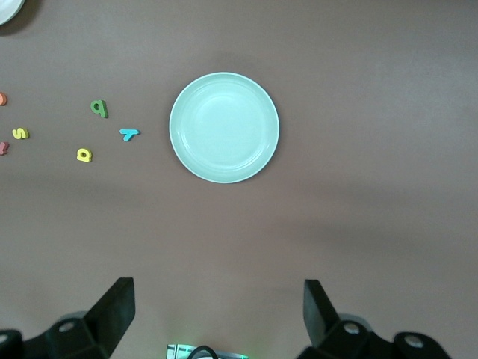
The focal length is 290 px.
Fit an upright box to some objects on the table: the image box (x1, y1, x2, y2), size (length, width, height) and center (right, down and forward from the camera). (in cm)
- turquoise plate: [170, 73, 279, 183]; [19.5, 19.5, 2.0]; [-2.7, -9.2, 53.8] cm

